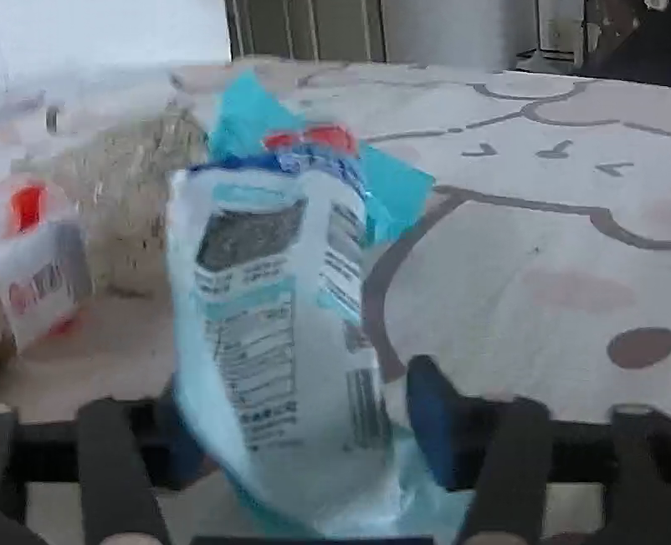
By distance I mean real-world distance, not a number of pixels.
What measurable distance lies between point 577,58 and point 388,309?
7.108 ft

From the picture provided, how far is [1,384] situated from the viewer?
0.702 ft

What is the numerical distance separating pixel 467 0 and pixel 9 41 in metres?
1.694

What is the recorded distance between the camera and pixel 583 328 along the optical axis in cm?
20.7

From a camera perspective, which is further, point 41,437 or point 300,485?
point 300,485

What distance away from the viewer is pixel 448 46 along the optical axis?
225.3cm

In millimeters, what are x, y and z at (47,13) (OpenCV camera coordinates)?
(-587, -516, 1089)

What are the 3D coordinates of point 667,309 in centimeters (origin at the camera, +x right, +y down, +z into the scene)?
(11.9, 1.5, 20.2)

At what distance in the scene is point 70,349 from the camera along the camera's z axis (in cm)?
23.5

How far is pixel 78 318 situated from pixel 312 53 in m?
2.639

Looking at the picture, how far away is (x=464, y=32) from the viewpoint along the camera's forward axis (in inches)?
87.29

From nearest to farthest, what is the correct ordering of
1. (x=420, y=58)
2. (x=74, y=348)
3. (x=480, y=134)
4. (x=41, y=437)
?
1. (x=41, y=437)
2. (x=74, y=348)
3. (x=480, y=134)
4. (x=420, y=58)

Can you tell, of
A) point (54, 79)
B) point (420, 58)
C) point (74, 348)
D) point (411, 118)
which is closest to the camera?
point (74, 348)

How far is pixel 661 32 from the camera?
173.1 centimetres

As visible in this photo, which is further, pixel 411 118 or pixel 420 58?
pixel 420 58

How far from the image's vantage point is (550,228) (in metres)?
0.284

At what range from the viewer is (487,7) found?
2.175 meters

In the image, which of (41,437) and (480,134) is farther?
(480,134)

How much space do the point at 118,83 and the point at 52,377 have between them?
0.800m

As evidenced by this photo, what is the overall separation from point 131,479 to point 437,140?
0.393 meters

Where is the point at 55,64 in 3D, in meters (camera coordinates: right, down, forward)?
(-0.578, -0.420, 1.140)

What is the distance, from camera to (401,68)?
0.697 m

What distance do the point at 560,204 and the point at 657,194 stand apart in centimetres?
5.5
